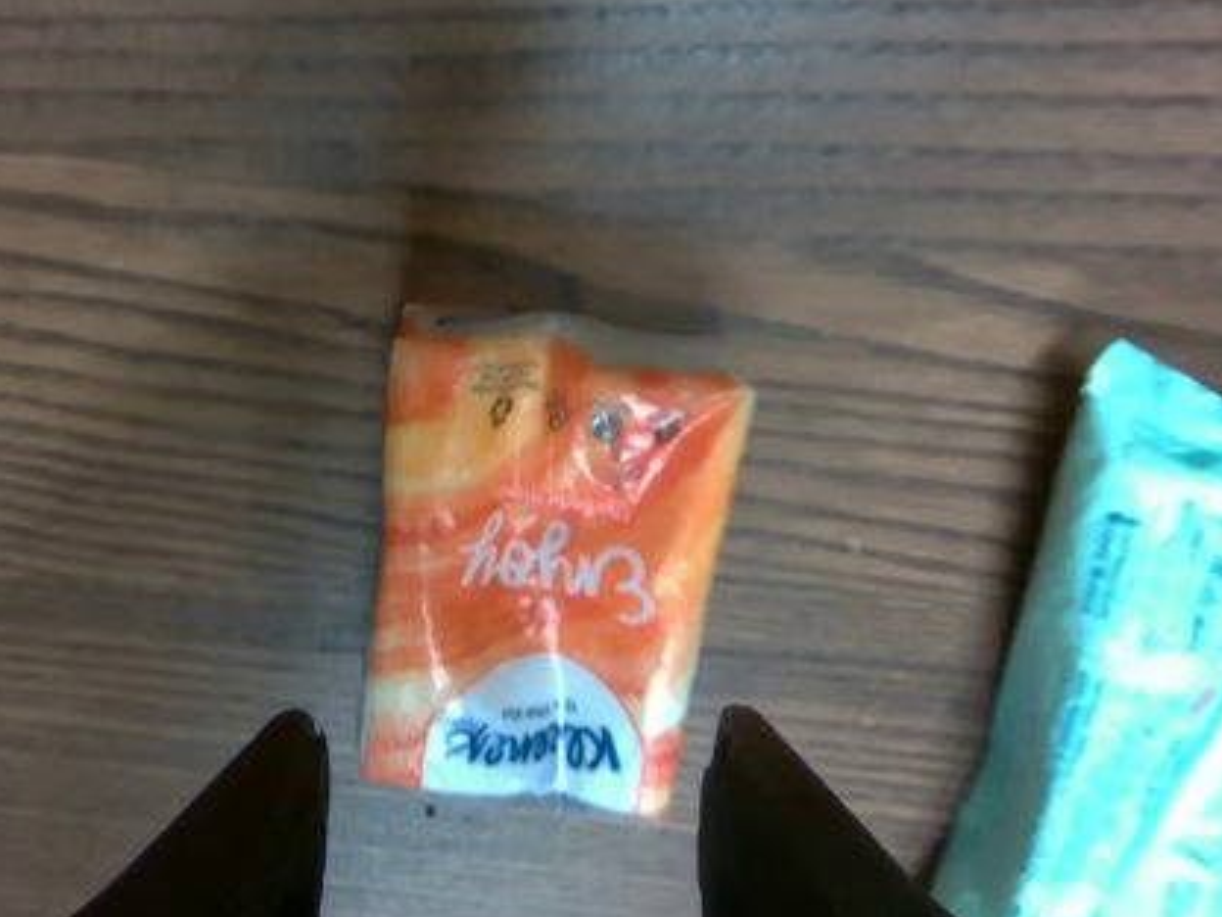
The horizontal direction the small packet at 1199,809 must move in the image to reach the orange packet at 568,439 is left.
the on-screen vertical direction for getting the small packet at 1199,809 to the orange packet at 568,439 is up
